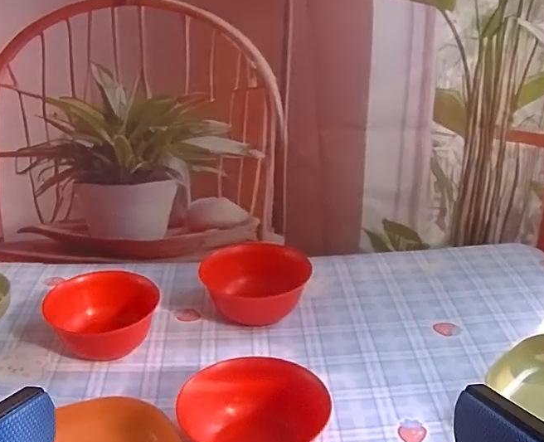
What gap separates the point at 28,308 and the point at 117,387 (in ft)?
0.616

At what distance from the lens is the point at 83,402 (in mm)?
480

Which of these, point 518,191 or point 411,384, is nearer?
point 411,384

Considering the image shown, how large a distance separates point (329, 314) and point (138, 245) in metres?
0.339

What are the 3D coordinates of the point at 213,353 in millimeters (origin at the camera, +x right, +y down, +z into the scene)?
(-57, 129, 596)

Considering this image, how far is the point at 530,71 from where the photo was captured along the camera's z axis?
809 mm

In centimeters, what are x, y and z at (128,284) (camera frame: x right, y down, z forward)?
(-15.0, 6.5, 63.5)

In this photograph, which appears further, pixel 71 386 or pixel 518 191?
pixel 518 191

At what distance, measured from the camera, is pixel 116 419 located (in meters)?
0.482

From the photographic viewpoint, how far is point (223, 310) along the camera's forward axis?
63.1 centimetres

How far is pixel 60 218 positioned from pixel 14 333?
0.874 feet

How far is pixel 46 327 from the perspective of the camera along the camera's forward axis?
628 mm

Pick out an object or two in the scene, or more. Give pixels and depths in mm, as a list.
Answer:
- checked tabletop [366, 320]: 643 mm

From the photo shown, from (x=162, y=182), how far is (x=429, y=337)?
41.9cm

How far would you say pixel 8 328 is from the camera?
0.623 metres

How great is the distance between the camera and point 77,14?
2.388 ft

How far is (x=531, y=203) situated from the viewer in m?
0.889

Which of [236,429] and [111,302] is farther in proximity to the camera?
[111,302]
